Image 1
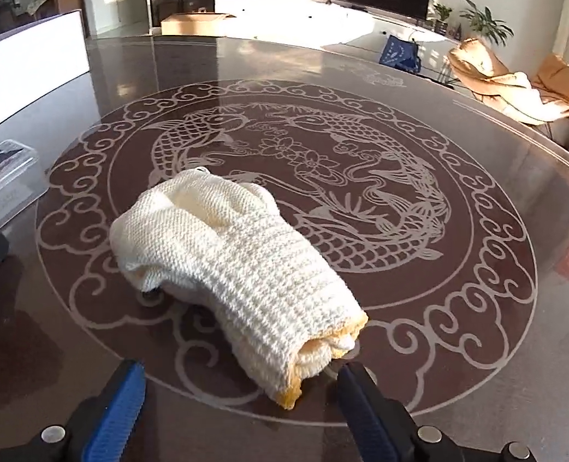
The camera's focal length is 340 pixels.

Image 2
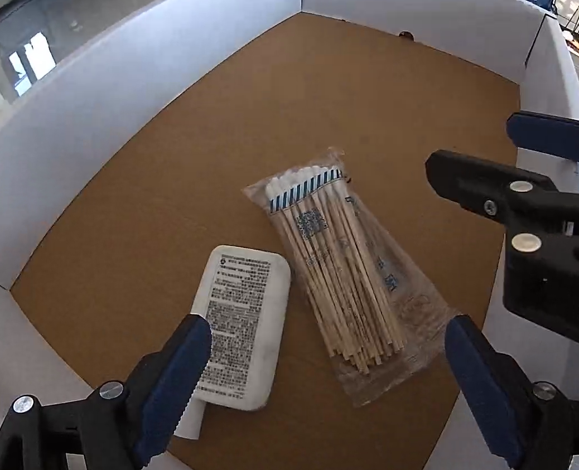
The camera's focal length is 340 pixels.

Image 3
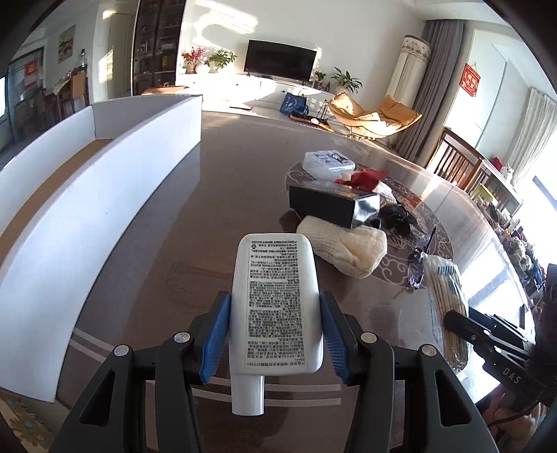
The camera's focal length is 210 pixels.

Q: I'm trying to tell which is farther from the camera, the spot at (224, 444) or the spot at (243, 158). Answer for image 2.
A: The spot at (243, 158).
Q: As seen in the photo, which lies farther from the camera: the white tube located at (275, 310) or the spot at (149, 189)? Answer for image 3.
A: The spot at (149, 189).
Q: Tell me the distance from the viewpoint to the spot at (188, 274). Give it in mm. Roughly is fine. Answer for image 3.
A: 193 millimetres.
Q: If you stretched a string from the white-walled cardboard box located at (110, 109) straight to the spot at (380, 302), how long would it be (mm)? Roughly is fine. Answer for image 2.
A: 229 millimetres.
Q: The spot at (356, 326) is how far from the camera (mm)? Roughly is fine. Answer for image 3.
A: 82 millimetres.
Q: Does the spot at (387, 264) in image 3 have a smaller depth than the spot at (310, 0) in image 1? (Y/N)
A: Y.
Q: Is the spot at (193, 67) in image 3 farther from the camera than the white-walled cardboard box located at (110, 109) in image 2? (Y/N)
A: Y.
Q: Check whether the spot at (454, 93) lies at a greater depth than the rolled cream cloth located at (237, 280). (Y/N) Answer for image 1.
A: Y.
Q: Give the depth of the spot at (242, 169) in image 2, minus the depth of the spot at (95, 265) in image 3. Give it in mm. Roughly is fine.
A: 79 millimetres.
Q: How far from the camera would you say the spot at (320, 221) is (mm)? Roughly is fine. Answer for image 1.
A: 184 millimetres.
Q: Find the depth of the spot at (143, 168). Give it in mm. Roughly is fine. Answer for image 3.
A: 212 millimetres.
